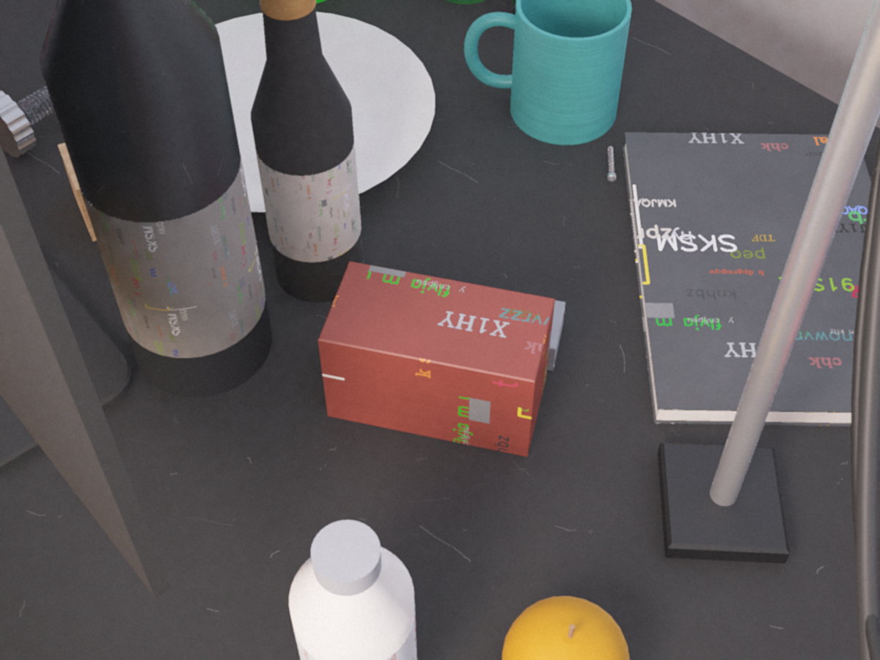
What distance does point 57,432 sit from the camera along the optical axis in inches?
18.95

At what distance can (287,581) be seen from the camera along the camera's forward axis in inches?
25.81

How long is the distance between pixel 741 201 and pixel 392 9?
0.350 metres

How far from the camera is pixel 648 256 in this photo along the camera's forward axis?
789mm

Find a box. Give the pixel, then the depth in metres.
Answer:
(436, 357), 0.659 metres

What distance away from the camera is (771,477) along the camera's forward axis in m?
0.680

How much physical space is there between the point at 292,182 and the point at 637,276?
0.811 feet

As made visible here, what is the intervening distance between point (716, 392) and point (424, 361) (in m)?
0.188

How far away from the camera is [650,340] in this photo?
74.4cm

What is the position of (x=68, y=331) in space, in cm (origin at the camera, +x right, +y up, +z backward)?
(-11.9, 0.0, -37.8)

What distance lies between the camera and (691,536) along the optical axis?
0.656 meters

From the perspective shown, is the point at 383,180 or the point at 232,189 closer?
the point at 232,189

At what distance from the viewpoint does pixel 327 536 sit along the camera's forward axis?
512mm

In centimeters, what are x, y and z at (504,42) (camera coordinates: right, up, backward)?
(5.3, 23.4, -96.0)

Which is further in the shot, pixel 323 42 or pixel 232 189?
pixel 323 42

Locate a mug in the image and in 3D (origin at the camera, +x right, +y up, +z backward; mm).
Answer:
(559, 68), at (84, 184, -828)

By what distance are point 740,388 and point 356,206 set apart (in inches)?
10.37

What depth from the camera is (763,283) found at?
774 mm

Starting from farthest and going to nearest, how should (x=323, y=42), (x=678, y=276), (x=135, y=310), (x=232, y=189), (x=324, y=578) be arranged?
(x=323, y=42) → (x=678, y=276) → (x=135, y=310) → (x=232, y=189) → (x=324, y=578)
